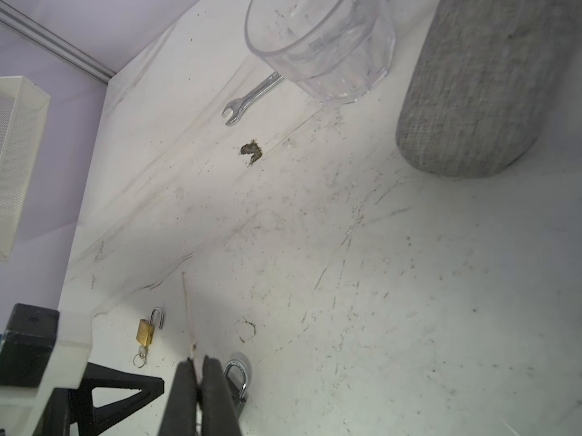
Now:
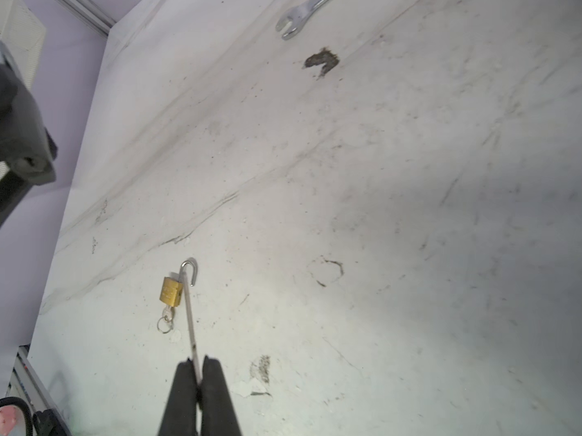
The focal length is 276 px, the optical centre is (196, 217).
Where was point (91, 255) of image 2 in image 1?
[90, 290]
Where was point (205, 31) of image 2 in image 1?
[177, 102]
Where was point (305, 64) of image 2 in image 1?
[241, 151]
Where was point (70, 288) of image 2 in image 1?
[75, 317]
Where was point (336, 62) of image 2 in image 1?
[260, 154]
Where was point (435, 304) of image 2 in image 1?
[307, 366]
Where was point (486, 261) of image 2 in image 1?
[337, 337]
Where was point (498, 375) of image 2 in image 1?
[338, 425]
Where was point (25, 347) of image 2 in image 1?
hidden
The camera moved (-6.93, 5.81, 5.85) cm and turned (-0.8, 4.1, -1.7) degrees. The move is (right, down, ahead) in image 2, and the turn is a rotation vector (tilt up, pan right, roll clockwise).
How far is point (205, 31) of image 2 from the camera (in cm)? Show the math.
Match in image 1: (177, 102)
Lens distortion: small, but non-square pixels can throw off triangulation
Estimated depth ≈ 37.5 cm
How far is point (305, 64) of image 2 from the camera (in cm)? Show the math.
Match in image 1: (241, 151)
Lens distortion: small, but non-square pixels can throw off triangulation
Estimated depth ≈ 25.1 cm
